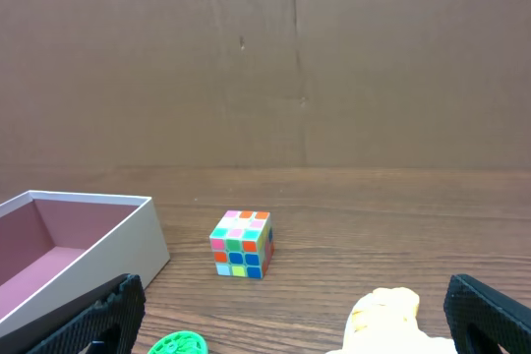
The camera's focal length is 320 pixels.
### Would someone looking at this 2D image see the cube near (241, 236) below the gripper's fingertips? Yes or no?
no

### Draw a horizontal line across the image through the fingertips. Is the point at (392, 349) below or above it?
below

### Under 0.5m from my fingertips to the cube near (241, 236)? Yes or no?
yes

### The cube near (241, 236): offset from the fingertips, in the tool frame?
left: 0.055m, then down: 0.134m, then forward: 0.218m

